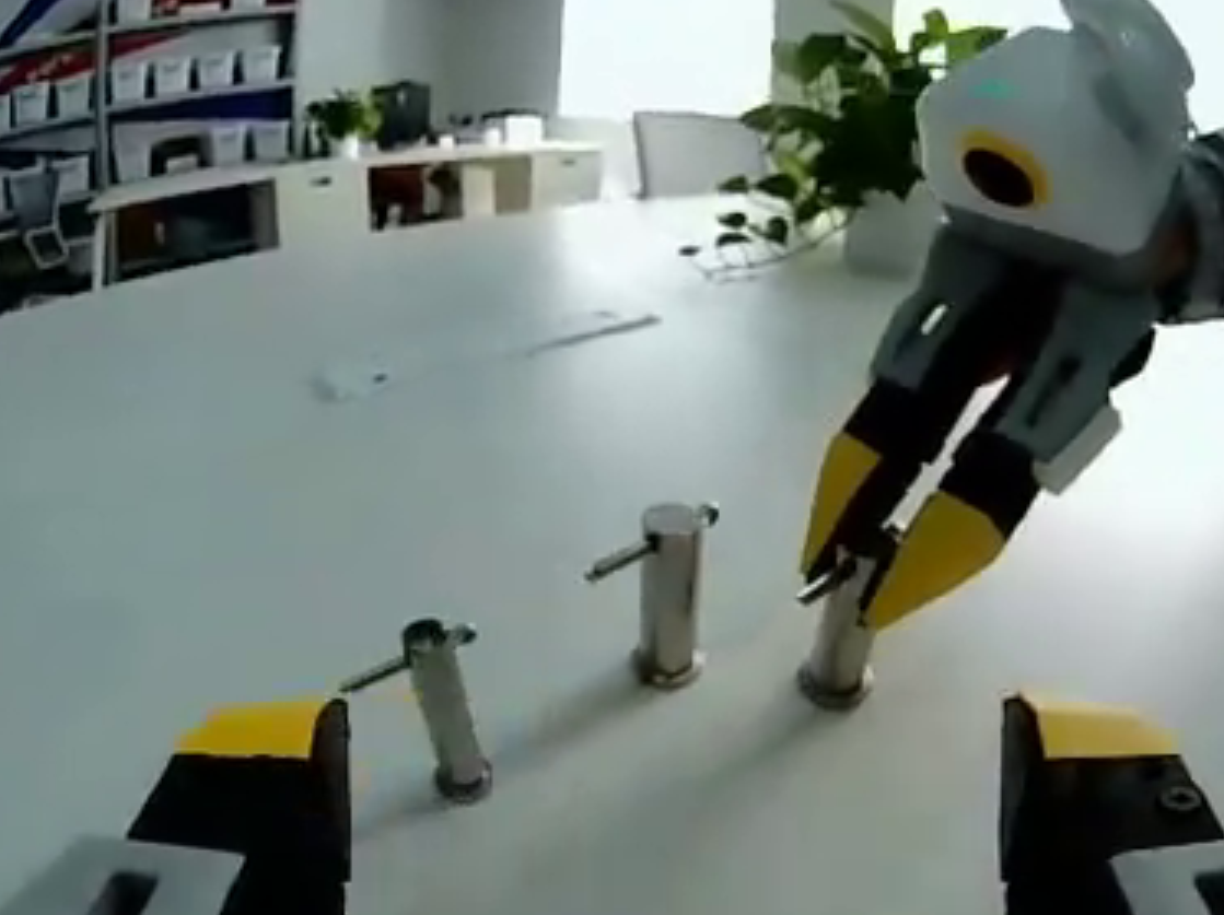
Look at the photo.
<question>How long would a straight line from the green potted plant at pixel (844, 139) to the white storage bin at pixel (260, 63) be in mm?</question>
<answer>4848</answer>
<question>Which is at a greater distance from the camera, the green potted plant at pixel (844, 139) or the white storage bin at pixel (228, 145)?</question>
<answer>white storage bin</answer>
